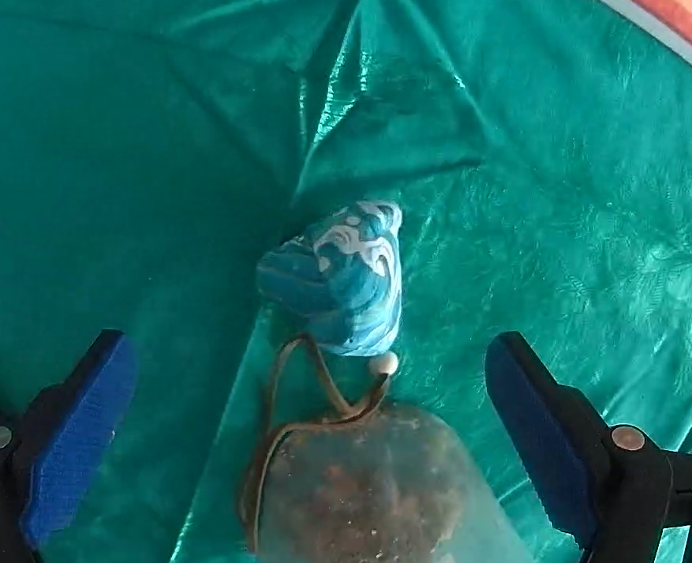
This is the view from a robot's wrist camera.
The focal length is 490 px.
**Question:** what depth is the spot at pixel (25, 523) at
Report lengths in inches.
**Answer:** about 2.1 inches

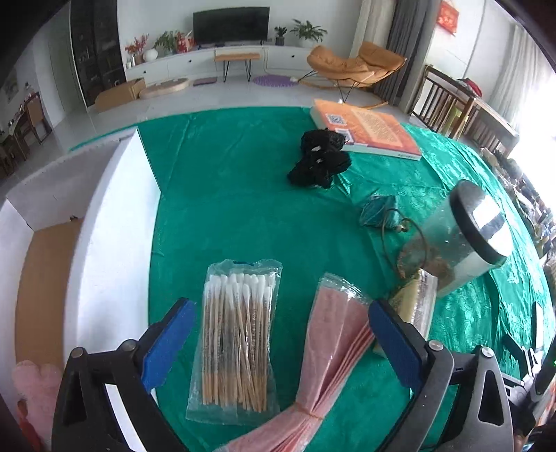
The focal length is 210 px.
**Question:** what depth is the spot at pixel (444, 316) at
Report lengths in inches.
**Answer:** about 7.4 inches

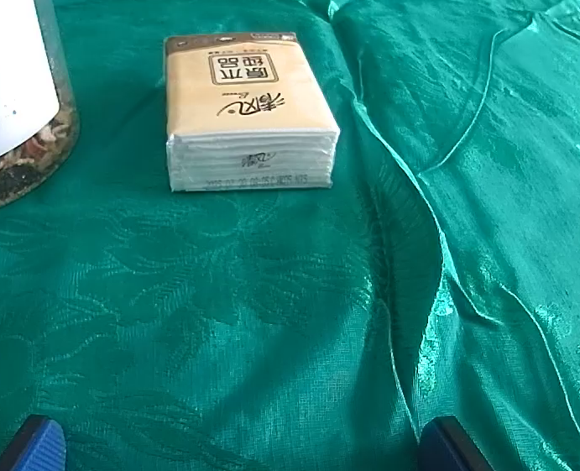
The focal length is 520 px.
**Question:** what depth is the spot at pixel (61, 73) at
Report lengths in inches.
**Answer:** about 6.6 inches

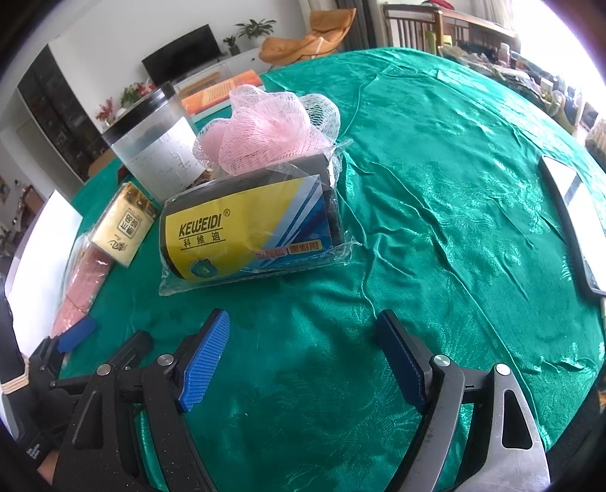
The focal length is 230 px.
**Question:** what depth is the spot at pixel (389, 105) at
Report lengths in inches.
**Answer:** about 9.2 inches

